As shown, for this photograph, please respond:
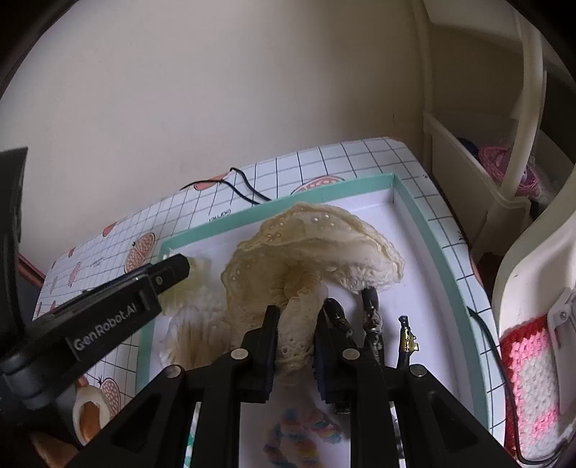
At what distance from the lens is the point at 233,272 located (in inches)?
4.65

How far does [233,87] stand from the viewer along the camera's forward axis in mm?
250

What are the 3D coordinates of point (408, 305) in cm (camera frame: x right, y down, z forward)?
(7.7, 3.4, 12.9)

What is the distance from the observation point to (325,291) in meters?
0.111

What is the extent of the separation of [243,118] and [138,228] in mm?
248

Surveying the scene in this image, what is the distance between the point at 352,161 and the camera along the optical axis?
232 mm

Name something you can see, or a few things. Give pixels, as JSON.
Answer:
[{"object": "lace cloth", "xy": [313, 245]}]

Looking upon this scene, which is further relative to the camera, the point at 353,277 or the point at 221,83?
the point at 221,83

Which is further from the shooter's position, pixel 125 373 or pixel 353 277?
pixel 125 373

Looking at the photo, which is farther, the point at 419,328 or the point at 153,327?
the point at 153,327

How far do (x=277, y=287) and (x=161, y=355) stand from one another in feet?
0.359

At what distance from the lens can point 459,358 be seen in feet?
0.298

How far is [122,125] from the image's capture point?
26.4 cm

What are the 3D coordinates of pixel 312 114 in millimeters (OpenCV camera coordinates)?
(31, -213, 290)

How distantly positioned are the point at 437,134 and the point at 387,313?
0.931 ft

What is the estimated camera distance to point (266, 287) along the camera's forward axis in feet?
0.382

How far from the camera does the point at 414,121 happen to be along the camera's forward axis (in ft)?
0.904

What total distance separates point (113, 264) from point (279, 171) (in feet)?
0.999
